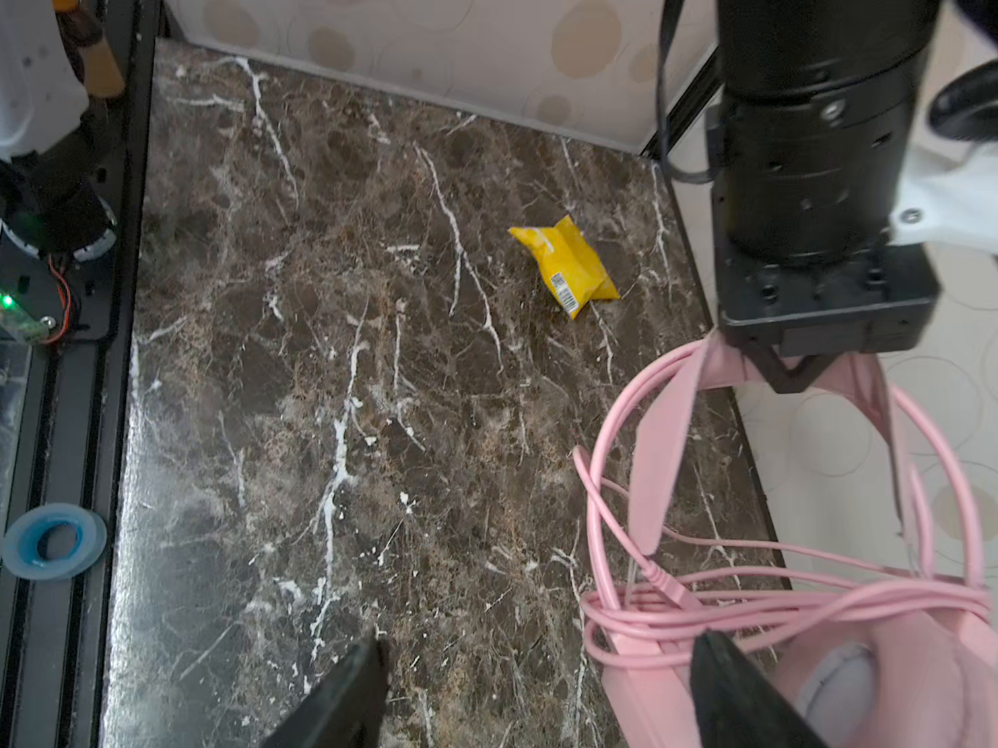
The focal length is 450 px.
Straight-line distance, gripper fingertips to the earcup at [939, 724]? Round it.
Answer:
15 cm
